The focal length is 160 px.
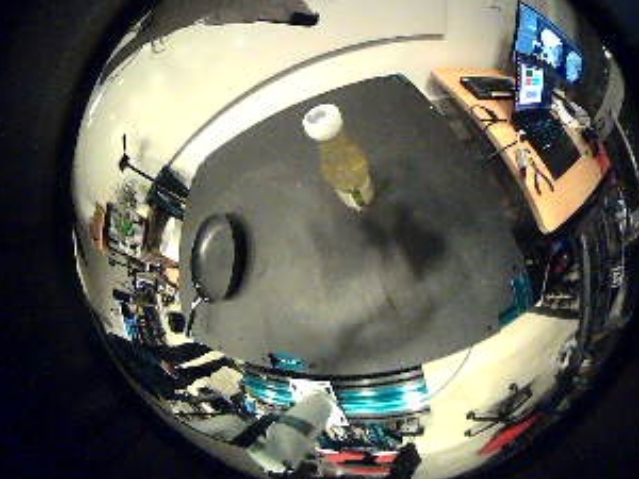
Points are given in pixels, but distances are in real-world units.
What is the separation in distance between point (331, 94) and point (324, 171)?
20.04 inches

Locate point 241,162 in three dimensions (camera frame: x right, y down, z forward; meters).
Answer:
(-0.321, -0.278, 0.578)

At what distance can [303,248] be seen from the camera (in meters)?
0.377

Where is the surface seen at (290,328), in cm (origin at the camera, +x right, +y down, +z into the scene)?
(-7.0, 19.9, 35.6)

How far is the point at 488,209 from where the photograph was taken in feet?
0.690

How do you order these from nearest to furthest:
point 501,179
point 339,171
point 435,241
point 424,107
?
point 339,171 < point 435,241 < point 424,107 < point 501,179

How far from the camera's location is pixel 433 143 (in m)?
0.278

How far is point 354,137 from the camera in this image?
37.5 cm

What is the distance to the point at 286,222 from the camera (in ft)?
1.353

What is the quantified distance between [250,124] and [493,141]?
0.971 meters

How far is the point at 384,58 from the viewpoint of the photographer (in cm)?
32.0

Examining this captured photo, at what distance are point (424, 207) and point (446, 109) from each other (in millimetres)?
775

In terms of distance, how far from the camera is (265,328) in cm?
38.3

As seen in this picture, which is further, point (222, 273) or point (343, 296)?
point (222, 273)

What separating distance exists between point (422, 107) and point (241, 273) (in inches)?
27.80

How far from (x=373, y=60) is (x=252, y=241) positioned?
762 mm

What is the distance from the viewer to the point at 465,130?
0.497 metres

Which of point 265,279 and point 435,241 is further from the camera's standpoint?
point 265,279

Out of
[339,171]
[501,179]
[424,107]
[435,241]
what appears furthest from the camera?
[501,179]

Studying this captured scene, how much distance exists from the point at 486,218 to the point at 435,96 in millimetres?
713

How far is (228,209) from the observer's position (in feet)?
1.755

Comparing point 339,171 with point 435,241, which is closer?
point 339,171

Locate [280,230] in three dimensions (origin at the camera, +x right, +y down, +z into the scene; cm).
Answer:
(-9.9, -1.9, 41.6)
